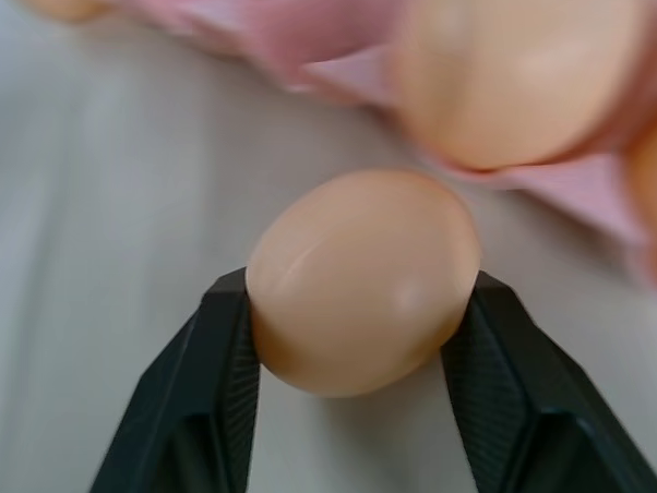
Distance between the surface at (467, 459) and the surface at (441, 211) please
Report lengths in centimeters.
It comes to 4.4 centimeters.
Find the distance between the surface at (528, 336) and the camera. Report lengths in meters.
Roughly 0.066 meters.
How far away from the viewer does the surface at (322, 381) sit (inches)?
I'd estimate 3.0 inches.
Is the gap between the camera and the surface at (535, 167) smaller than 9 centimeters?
Yes.
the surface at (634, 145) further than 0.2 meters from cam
No.
